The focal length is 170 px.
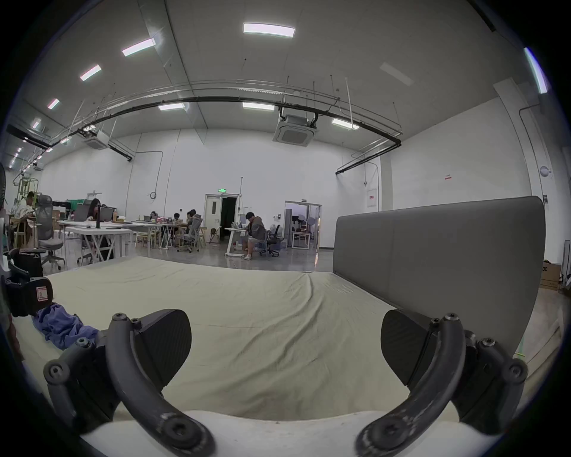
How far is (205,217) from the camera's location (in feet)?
21.906

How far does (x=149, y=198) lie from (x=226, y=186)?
3770 millimetres

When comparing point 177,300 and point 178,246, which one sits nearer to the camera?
point 177,300

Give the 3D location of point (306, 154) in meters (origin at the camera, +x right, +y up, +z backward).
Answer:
(0.969, 3.484, -7.403)

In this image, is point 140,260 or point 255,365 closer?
point 255,365

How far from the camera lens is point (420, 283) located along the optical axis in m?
0.546

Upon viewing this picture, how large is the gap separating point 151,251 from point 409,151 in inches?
394.26

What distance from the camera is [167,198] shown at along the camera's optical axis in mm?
6201

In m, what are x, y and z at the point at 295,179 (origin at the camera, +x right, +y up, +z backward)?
(0.460, 2.197, -7.351)

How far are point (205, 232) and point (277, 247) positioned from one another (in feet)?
10.812

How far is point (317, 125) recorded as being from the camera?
6238 millimetres

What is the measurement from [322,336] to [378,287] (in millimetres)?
517

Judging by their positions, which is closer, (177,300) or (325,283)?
(177,300)

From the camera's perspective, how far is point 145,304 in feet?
1.659

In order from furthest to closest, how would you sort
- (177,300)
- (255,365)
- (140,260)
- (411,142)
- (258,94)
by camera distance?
(411,142) → (258,94) → (140,260) → (177,300) → (255,365)

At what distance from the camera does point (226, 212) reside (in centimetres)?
696.0

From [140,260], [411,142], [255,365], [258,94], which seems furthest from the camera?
[411,142]

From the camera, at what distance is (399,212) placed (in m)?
0.729

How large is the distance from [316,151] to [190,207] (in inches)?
247.24

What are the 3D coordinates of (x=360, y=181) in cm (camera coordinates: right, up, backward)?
(382.7, 242.2, -790.8)

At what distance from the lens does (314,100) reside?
10.766 feet

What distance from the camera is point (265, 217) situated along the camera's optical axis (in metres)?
7.138

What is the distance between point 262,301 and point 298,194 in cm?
691.3
